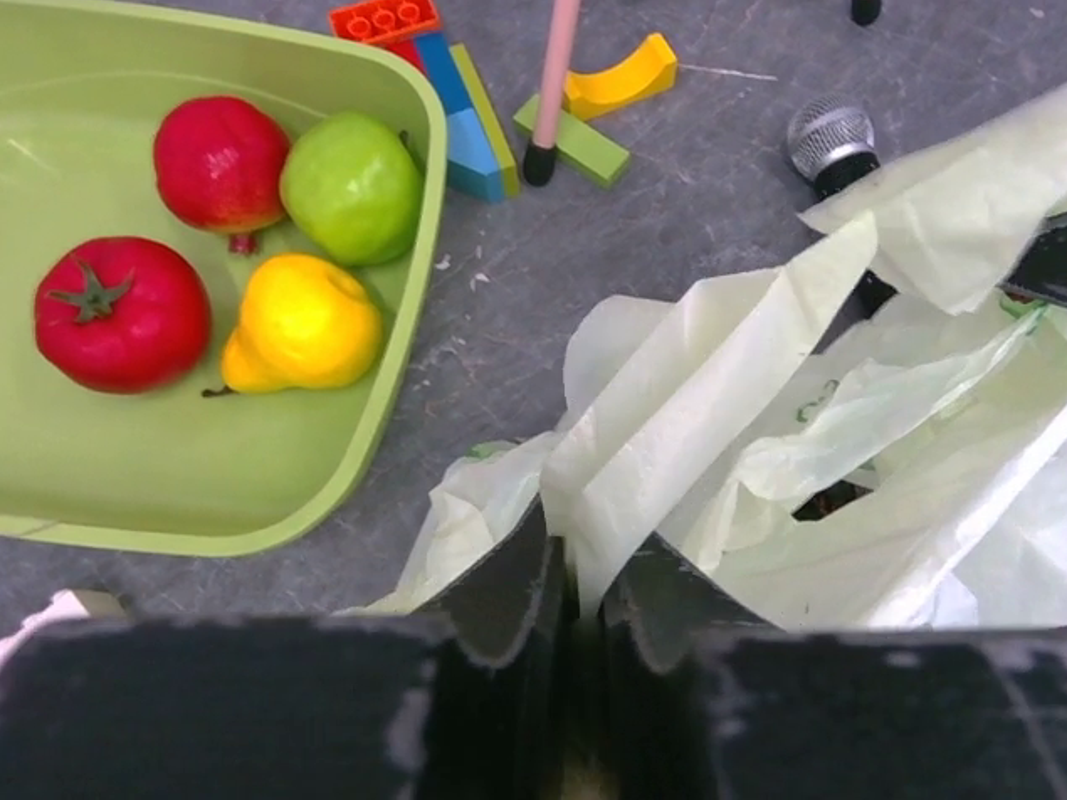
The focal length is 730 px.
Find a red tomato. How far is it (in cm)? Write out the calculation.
Position in the image: (123, 315)
Endpoints: (121, 237), (121, 392)
Apparent size = 392 - 237 = 155 px
Physical size ≈ 7.8 cm
Distance from the camera = focal length × physical size / apparent size = 730 × 7.8 / 155 = 36.7 cm
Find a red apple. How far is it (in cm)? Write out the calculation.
Position in the image: (220, 158)
Endpoints: (215, 231), (225, 97)
Apparent size = √((225 - 215)² + (231 - 97)²) = 134 px
Physical size ≈ 7.1 cm
Distance from the camera = focal length × physical size / apparent size = 730 × 7.1 / 134 = 38.7 cm
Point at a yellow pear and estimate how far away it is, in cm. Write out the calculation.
Position in the image: (301, 323)
Endpoints: (259, 264), (358, 378)
Apparent size = √((358 - 259)² + (378 - 264)²) = 151 px
Physical size ≈ 7.4 cm
Distance from the camera = focal length × physical size / apparent size = 730 × 7.4 / 151 = 35.8 cm
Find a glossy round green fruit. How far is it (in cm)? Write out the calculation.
Position in the image: (355, 185)
Endpoints: (319, 123), (388, 261)
Apparent size = √((388 - 319)² + (261 - 123)²) = 154 px
Physical size ≈ 7.7 cm
Distance from the camera = focal length × physical size / apparent size = 730 × 7.7 / 154 = 36.5 cm
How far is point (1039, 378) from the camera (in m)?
0.169
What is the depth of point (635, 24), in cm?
49.6
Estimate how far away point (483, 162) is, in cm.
42.3
